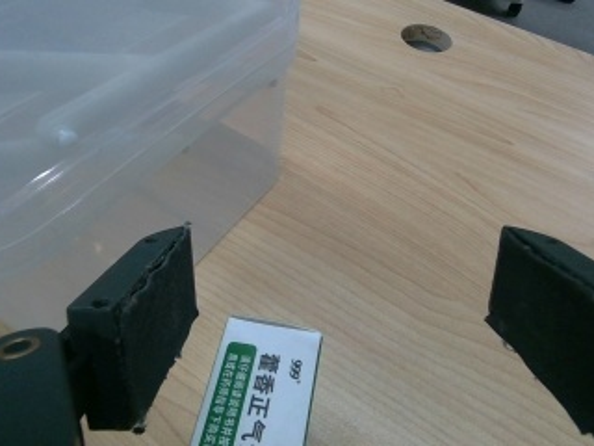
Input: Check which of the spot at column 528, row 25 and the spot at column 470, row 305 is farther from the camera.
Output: the spot at column 528, row 25
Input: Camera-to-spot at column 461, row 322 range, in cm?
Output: 21.7 centimetres
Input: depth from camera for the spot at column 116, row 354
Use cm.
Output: 6.5 centimetres
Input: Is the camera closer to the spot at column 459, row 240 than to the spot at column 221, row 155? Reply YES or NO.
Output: NO
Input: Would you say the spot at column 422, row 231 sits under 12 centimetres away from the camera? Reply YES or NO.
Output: NO
